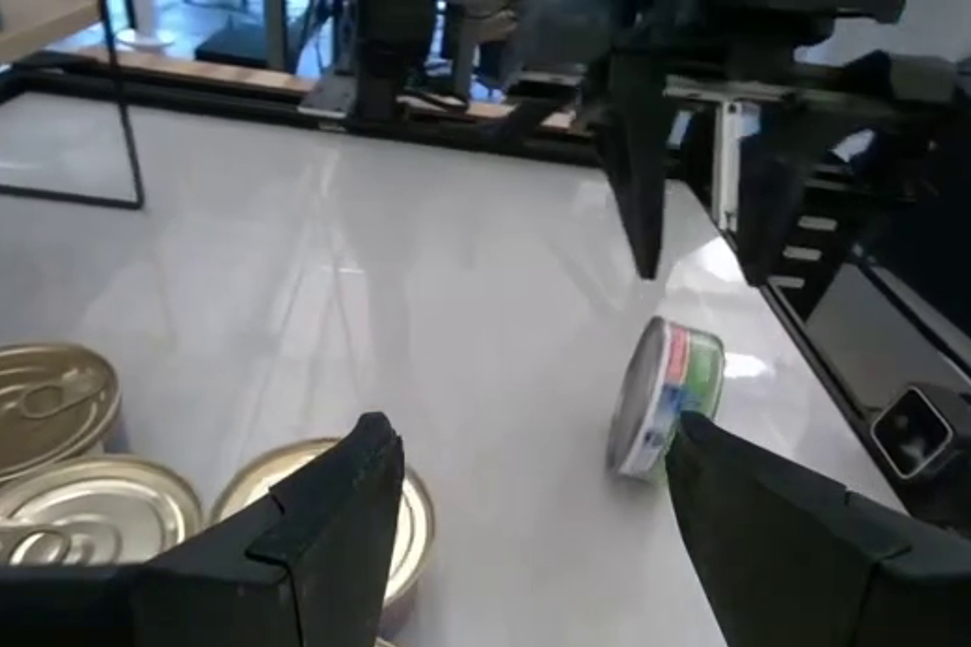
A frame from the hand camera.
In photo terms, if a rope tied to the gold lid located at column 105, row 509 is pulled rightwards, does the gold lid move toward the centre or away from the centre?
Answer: toward the centre
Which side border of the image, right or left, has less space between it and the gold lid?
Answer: left
